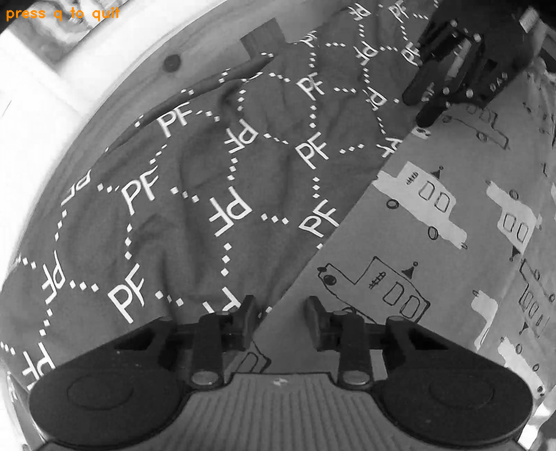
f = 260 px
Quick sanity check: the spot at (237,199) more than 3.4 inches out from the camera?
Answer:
Yes
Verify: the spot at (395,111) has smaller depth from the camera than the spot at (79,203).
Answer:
No
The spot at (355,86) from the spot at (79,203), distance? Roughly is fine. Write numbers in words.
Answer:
Twelve inches
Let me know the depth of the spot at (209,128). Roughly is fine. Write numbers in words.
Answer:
Nine inches
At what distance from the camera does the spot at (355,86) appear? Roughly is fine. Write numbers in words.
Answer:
Ten inches
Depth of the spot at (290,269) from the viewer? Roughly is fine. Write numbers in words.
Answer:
Seven inches
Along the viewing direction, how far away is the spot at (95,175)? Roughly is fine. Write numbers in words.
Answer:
Seven inches
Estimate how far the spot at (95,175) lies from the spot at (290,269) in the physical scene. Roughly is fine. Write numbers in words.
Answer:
Seven inches
